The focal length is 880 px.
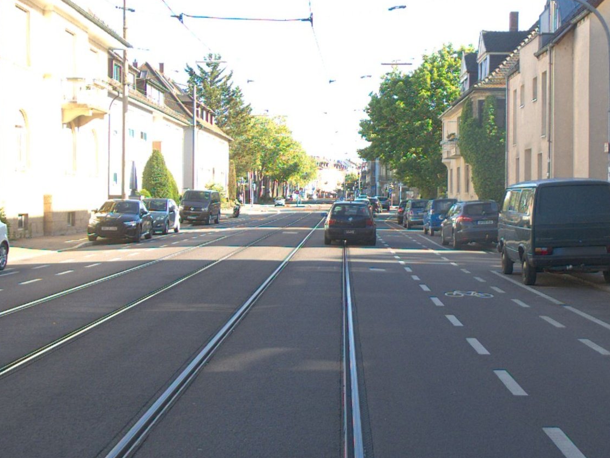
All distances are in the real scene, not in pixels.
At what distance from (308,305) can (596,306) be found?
4.46m

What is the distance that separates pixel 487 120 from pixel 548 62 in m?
14.6

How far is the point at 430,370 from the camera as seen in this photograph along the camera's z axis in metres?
8.11

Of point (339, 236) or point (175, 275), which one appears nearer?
point (175, 275)

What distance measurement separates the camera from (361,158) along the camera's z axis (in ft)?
221

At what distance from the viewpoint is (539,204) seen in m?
15.7

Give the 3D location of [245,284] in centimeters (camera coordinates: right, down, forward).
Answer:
(-106, 95, 1606)

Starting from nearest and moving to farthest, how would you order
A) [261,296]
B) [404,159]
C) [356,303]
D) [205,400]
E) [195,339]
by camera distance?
[205,400] → [195,339] → [356,303] → [261,296] → [404,159]

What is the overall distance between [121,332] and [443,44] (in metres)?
60.5

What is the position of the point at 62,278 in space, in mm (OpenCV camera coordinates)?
(-4648, 904, 17369)

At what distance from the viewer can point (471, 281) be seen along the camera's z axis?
56.3ft

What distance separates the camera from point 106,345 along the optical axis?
9.48 m

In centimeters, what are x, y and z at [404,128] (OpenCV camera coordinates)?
(707, -685, 6217)

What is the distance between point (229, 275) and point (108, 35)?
80.2 feet

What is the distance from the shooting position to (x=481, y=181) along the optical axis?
4505 centimetres

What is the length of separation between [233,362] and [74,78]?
3010 centimetres

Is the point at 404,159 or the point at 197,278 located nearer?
the point at 197,278

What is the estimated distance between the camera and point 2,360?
859 centimetres

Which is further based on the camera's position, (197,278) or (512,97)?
(512,97)

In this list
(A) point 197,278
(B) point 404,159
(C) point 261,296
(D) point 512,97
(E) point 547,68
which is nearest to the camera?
(C) point 261,296

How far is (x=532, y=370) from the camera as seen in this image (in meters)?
8.07

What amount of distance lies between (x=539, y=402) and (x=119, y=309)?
7.12m

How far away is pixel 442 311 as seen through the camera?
1241 cm
